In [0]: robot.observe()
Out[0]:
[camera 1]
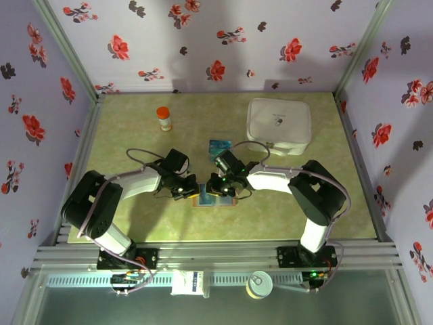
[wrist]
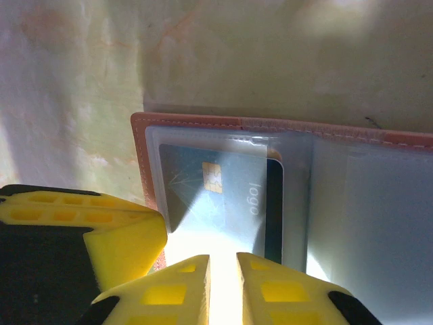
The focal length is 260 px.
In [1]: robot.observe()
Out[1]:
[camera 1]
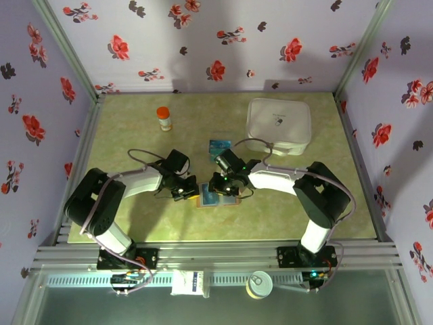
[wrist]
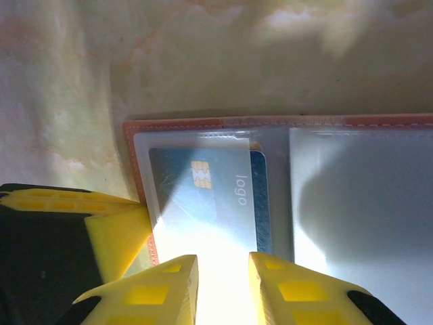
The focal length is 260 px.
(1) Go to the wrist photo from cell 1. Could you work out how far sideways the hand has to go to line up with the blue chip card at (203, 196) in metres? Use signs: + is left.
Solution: +0.008
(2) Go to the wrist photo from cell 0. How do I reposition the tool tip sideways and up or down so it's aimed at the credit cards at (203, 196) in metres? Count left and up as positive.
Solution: +0.007, +0.019
